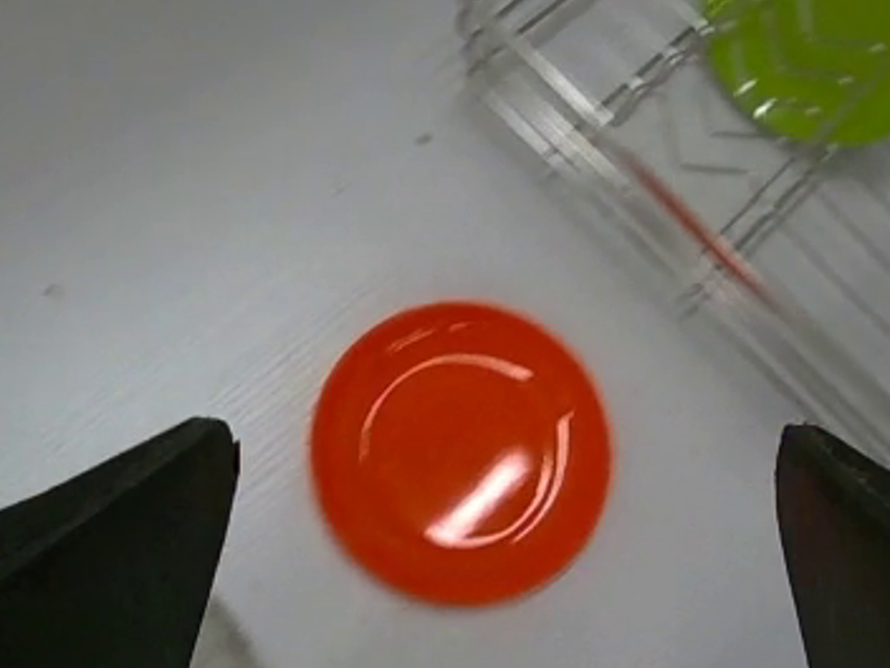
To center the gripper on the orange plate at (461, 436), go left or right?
left
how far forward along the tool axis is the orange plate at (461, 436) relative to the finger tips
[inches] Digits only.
7.8
